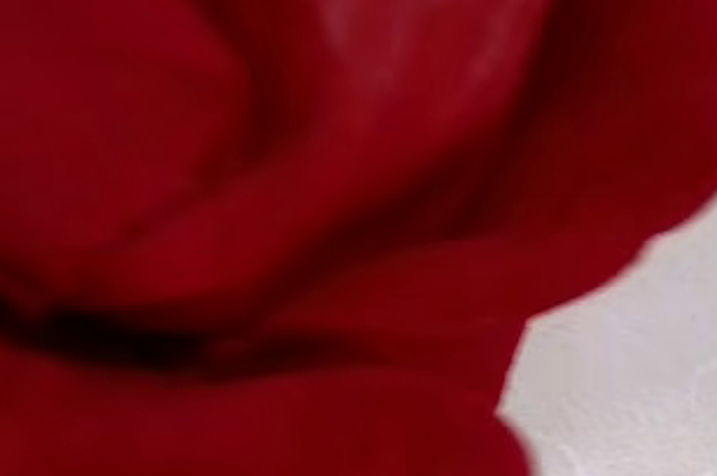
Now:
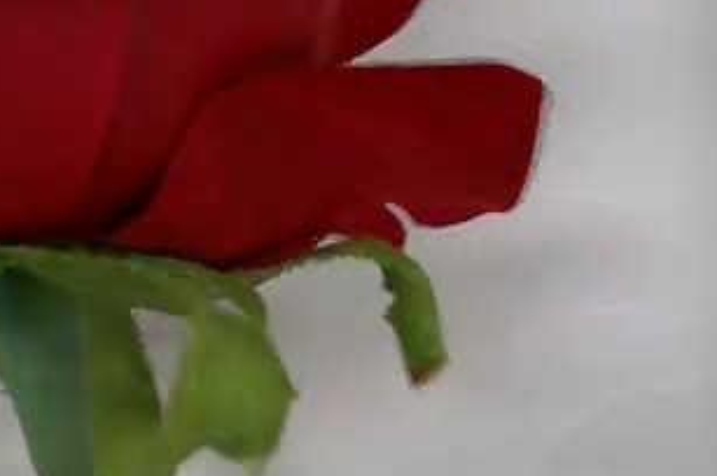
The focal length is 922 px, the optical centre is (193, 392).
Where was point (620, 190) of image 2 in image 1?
out of view
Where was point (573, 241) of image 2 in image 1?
out of view
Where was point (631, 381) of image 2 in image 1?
out of view
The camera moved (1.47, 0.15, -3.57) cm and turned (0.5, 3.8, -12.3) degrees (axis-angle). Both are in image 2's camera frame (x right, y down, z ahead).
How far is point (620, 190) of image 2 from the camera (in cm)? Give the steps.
Match in image 1: out of view, so can't triangulate
Estimated depth ~ 13.1 cm
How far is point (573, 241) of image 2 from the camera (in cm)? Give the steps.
Match in image 1: out of view, so can't triangulate
Estimated depth ~ 13.1 cm
